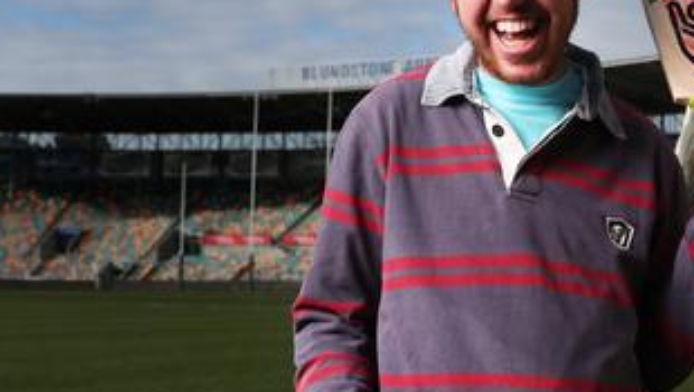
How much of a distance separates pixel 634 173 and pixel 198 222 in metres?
45.0

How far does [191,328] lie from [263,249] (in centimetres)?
2557

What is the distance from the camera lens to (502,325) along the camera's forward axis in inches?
64.3

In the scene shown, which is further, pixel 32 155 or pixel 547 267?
pixel 32 155

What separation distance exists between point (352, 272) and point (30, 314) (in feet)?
66.1

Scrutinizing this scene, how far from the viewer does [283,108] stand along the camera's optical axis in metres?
44.8

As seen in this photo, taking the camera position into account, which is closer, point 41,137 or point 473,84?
point 473,84

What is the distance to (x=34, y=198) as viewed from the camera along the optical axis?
1989 inches

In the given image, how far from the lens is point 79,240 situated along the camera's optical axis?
47044 millimetres

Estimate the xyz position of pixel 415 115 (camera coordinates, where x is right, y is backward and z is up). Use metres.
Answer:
(0.11, -1.79, 0.13)

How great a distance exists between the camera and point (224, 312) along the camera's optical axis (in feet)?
72.7

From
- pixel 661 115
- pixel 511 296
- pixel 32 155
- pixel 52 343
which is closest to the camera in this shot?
pixel 511 296

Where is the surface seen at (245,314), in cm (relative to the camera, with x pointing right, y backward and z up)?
(-183, -2148, -215)

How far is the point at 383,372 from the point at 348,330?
0.32 feet

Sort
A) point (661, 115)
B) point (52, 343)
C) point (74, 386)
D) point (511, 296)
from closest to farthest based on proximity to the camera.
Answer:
point (511, 296) → point (74, 386) → point (52, 343) → point (661, 115)

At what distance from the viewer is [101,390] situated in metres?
9.30

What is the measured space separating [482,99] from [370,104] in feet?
0.58

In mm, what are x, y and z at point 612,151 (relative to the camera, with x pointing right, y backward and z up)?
(421, -1790, 70)

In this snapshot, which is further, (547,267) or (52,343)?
(52,343)

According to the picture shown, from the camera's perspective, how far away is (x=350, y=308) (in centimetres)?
176

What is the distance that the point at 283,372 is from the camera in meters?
10.6

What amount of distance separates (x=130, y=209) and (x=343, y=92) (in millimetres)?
11689

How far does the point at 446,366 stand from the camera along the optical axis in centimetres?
164
